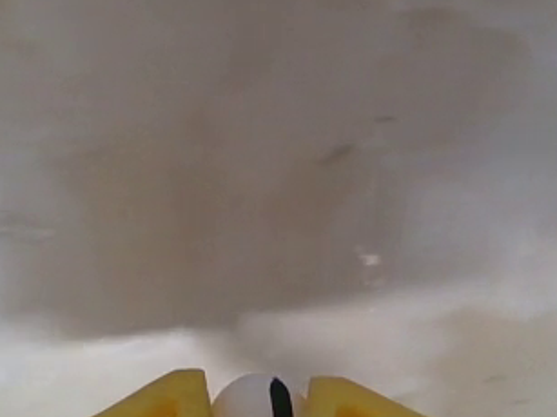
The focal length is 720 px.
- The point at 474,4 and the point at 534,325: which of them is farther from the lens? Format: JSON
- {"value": "point at 534,325"}
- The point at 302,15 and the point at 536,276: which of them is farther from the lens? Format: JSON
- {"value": "point at 536,276"}
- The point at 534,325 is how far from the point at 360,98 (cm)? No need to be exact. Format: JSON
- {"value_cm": 5}
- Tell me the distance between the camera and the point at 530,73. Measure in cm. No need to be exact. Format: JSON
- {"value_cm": 10}
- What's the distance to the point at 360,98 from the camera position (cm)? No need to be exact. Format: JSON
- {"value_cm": 10}
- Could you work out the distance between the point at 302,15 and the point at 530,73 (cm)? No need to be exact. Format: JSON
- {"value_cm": 4}
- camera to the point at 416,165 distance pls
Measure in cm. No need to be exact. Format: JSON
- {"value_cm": 11}
